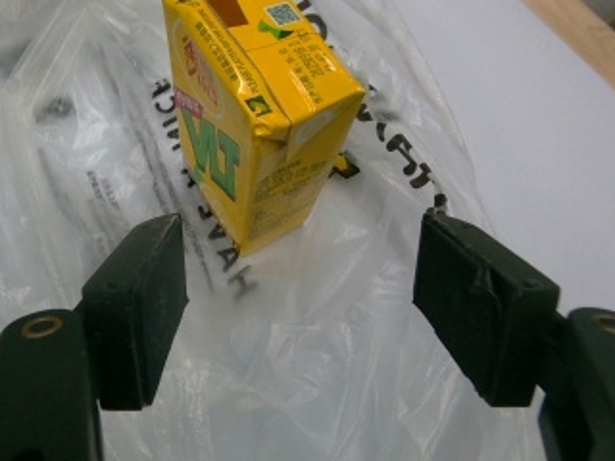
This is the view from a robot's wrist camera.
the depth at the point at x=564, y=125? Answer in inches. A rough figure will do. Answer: 12 inches
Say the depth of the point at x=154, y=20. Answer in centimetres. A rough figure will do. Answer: 26 centimetres
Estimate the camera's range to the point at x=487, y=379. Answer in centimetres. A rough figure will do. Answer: 8 centimetres
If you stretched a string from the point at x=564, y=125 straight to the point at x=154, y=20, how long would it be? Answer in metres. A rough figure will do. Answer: 0.28 metres
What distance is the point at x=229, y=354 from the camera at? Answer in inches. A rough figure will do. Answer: 7 inches
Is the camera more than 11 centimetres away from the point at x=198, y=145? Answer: yes
